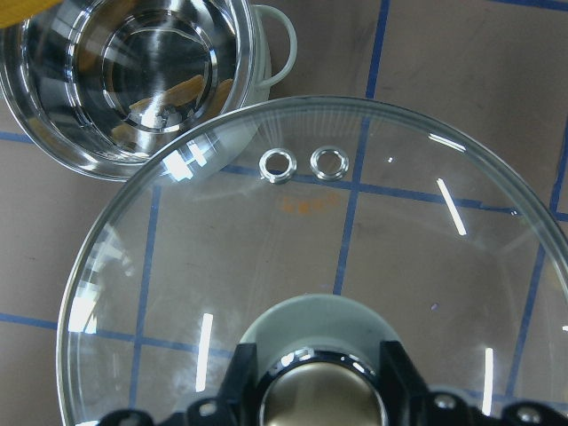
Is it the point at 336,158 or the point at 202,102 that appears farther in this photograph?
the point at 202,102

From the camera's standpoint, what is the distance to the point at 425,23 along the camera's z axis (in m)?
0.473

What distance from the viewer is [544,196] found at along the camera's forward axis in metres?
0.487

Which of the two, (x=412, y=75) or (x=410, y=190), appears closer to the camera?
(x=410, y=190)

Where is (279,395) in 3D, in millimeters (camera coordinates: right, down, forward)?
(-3, 57, 127)

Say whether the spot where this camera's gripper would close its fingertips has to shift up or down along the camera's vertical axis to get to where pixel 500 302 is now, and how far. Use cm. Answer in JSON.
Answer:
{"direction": "down", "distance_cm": 4.2}

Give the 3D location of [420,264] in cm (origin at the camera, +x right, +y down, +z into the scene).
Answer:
(15.5, 6.4, 48.7)

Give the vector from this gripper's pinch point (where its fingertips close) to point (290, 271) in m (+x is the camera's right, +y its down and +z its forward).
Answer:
(-0.009, 0.009, 0.304)

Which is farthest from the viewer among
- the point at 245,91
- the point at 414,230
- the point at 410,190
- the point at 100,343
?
the point at 414,230

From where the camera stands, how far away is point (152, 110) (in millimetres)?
454

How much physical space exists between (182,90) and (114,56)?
83 millimetres

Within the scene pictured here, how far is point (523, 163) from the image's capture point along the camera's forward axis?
48.4 centimetres

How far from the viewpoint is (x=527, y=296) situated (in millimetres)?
452

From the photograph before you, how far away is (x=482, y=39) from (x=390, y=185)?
20.5cm

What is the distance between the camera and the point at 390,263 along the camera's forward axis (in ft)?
1.622

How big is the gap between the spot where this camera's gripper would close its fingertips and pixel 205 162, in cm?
11.5

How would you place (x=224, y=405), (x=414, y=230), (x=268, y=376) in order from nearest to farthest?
(x=224, y=405)
(x=268, y=376)
(x=414, y=230)

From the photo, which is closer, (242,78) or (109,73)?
(242,78)

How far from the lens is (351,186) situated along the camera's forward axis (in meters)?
0.463

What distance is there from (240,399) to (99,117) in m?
0.410

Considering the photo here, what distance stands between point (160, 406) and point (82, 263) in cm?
9.4

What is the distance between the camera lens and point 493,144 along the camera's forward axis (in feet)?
1.587

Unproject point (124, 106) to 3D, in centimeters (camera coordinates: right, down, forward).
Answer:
(-18.3, -11.5, 45.6)

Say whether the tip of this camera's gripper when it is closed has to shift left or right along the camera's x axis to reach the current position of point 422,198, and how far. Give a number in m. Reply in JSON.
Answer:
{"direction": "right", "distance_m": 0.131}

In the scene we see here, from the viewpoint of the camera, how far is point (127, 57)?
17.74 inches

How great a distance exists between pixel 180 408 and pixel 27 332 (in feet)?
1.384

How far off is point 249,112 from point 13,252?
482 millimetres
